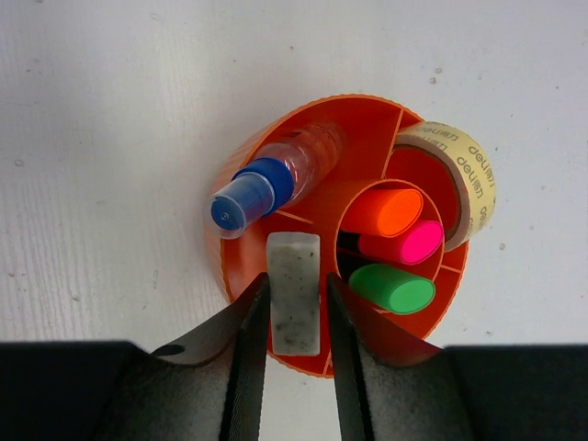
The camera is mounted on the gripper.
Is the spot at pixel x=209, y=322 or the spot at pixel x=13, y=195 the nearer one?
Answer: I'd say the spot at pixel x=209, y=322.
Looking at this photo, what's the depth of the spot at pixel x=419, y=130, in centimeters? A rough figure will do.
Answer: The depth is 18 cm.
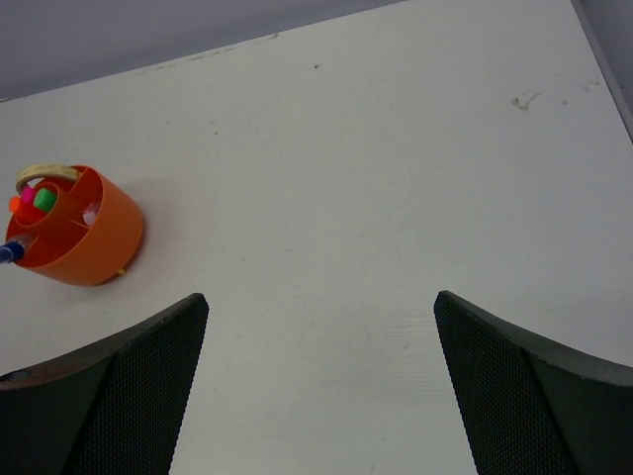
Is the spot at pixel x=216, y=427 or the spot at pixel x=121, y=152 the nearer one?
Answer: I'd say the spot at pixel x=216, y=427.
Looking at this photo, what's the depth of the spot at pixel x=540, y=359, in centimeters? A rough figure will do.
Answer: The depth is 8 cm.
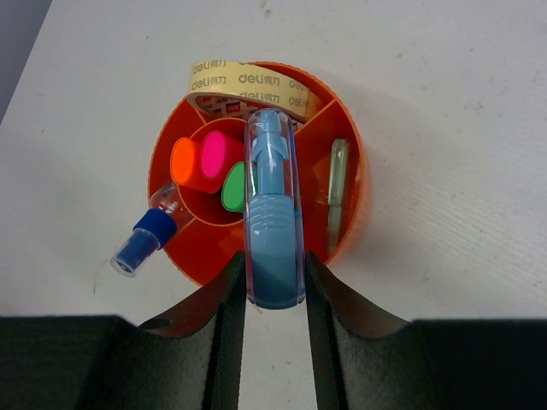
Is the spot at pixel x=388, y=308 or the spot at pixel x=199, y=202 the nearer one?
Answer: I'd say the spot at pixel x=199, y=202.
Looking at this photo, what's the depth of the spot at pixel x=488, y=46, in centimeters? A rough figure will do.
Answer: The depth is 25 cm.
